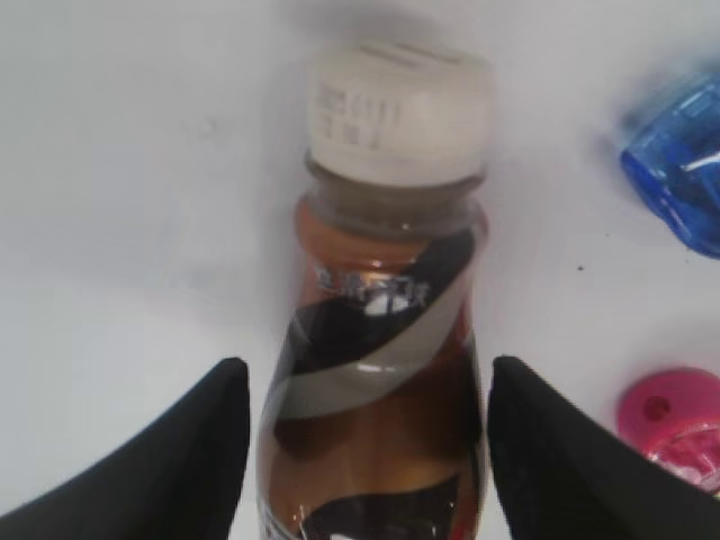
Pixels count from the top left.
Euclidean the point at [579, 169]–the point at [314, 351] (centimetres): 7.7
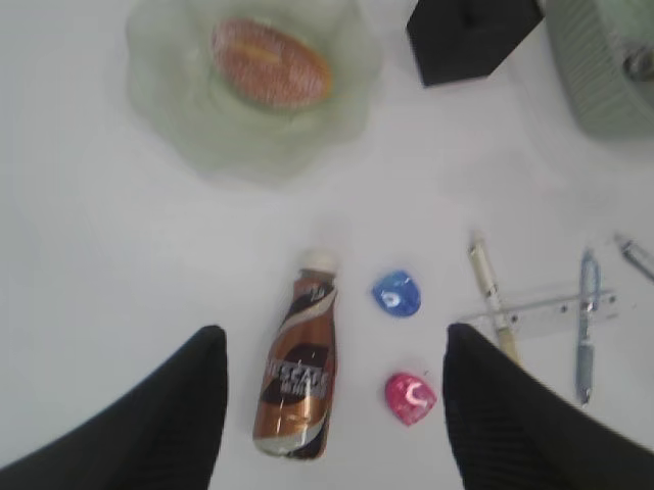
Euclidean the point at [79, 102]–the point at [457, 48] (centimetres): 33.8
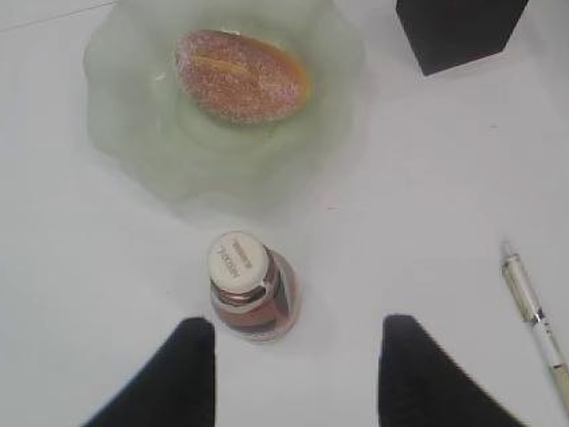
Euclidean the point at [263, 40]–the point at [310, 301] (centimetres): 22.7
